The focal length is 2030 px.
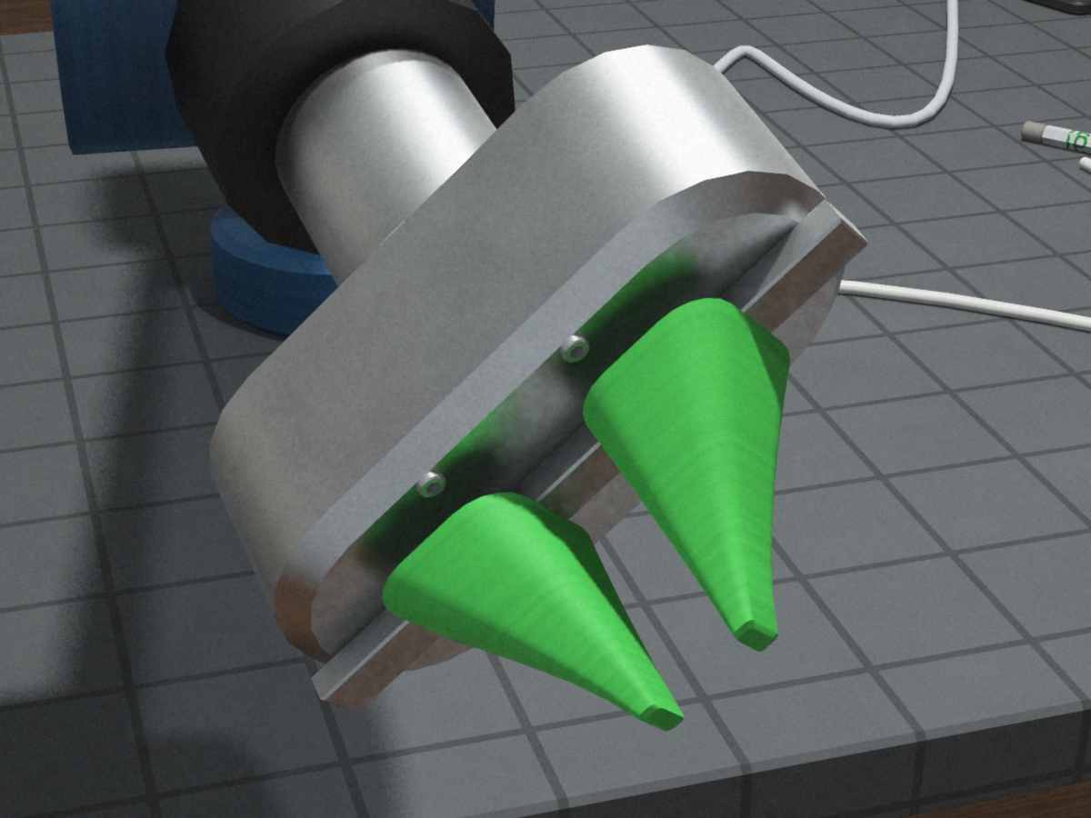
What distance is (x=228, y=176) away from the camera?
1.342 ft

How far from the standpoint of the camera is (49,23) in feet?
13.859

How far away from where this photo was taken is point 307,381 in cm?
35.8

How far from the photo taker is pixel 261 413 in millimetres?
362

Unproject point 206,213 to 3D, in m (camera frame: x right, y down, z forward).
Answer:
(-0.153, -0.089, 0.917)

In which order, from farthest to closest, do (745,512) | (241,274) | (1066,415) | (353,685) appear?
(241,274) > (1066,415) > (353,685) > (745,512)

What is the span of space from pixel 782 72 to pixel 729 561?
797mm

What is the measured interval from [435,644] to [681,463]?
0.073 meters

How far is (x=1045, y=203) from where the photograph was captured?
3.051ft

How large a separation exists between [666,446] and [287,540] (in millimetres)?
69

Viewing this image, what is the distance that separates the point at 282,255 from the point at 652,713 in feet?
1.611

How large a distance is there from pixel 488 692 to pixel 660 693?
0.268 metres

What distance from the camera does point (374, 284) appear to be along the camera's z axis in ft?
1.170

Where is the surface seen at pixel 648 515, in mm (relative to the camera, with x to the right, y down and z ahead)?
(34, 36, 677)

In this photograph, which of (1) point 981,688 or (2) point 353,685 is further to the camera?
(1) point 981,688

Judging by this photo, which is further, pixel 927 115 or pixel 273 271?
pixel 927 115

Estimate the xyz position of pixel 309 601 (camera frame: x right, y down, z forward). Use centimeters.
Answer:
(-4.1, 3.3, 35.1)

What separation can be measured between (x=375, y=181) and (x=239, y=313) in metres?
0.438

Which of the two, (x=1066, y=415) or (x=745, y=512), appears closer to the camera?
(x=745, y=512)

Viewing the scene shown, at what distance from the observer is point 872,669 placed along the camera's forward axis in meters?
0.598

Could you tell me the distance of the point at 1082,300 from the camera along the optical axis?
0.834 meters

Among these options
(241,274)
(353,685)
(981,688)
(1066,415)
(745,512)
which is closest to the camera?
(745,512)

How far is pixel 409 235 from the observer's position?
0.356 meters
